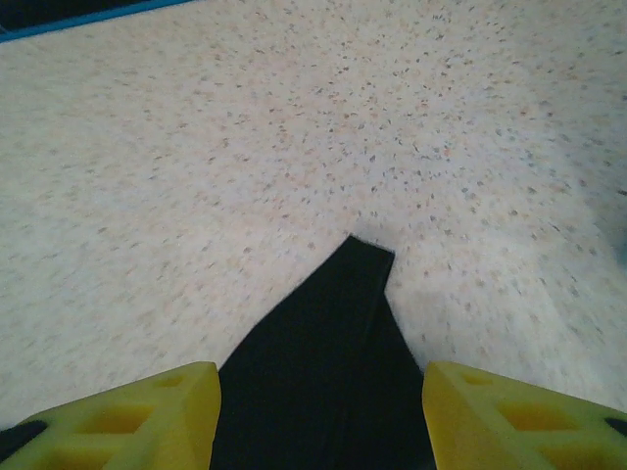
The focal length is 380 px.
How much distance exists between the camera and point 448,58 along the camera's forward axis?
219mm

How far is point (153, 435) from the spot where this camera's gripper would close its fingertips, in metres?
0.042

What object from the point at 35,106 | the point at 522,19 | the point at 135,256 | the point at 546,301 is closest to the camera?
the point at 546,301

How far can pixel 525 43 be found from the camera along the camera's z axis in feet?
0.685

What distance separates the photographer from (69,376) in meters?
0.248

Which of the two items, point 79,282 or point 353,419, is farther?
point 79,282

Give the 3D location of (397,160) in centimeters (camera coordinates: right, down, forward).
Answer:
(4.6, -4.5, 21.6)

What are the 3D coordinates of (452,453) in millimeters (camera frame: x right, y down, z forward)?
(27, 43, 75)

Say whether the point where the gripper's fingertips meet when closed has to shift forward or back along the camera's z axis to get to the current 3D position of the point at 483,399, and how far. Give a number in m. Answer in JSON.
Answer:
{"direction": "back", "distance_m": 0.023}

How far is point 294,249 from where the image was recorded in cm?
22.3

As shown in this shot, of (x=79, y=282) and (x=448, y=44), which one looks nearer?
(x=448, y=44)

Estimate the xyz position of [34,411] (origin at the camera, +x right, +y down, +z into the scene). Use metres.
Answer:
(-0.185, 0.114, 0.250)

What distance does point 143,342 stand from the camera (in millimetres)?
238

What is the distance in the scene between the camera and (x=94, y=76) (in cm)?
28.8

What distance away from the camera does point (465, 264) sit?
0.648 feet

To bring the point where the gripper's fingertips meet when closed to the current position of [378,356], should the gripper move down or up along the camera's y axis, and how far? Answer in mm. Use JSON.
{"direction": "down", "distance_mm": 26}

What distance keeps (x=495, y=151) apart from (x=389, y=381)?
0.133 meters

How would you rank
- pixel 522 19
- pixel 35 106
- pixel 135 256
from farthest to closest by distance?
pixel 35 106, pixel 135 256, pixel 522 19

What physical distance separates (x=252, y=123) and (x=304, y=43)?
62 millimetres

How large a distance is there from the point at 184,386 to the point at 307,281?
0.463 feet

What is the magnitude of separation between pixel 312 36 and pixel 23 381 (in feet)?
0.982

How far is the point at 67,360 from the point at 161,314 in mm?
76

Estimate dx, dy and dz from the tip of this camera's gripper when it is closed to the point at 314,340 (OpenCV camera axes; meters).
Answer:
(-0.001, 0.020, 0.113)

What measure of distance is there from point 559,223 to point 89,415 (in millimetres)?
206

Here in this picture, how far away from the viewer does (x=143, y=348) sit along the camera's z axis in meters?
0.237

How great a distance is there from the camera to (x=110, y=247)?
0.257 m

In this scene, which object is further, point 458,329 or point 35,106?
point 35,106
